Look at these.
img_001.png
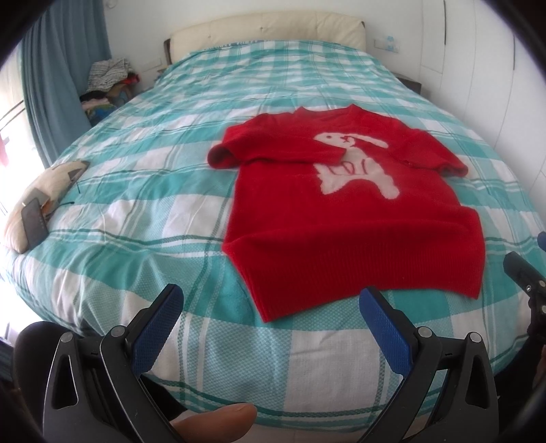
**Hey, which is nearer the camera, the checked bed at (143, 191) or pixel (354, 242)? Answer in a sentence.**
Pixel (354, 242) is the nearer one.

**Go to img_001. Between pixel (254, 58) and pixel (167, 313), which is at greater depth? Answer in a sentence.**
That's pixel (254, 58).

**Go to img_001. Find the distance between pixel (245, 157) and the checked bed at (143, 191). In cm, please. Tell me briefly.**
18.5 cm or so.

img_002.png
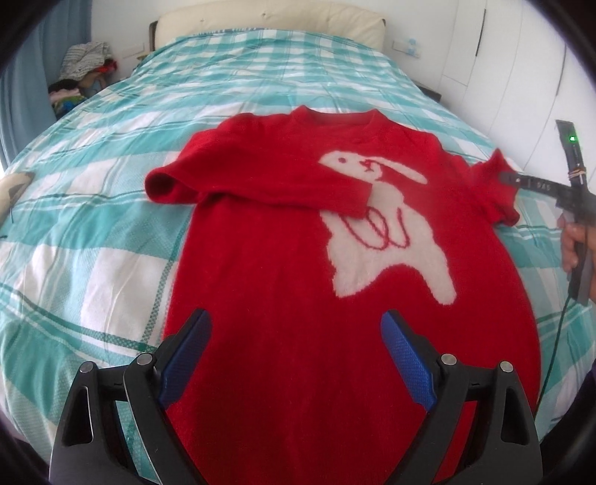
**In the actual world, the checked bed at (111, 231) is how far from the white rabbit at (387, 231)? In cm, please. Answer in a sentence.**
It comes to 25.9 cm.

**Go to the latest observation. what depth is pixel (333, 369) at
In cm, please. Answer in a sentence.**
I'd estimate 12.0 cm.

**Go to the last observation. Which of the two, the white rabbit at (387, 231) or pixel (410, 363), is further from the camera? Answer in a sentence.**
It's the white rabbit at (387, 231).

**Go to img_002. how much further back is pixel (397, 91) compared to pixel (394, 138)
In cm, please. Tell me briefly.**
About 30.6 cm.

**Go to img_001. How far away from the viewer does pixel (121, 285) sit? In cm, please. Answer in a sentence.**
That's 18.1 cm.

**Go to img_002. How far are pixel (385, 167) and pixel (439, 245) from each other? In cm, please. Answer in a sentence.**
The distance is about 12.5 cm.

